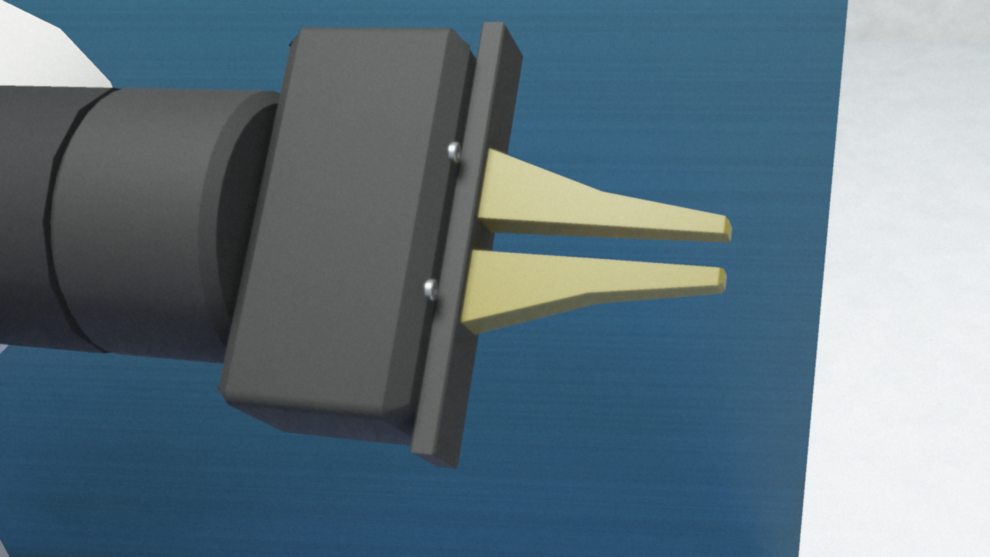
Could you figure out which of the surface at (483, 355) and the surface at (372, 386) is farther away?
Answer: The surface at (483, 355)
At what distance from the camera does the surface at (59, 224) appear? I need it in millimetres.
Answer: 329 mm
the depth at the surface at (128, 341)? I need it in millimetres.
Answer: 343 mm
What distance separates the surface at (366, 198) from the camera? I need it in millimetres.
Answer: 325 mm
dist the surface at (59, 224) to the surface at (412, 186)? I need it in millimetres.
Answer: 85 mm
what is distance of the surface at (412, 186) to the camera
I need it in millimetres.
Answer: 322 mm
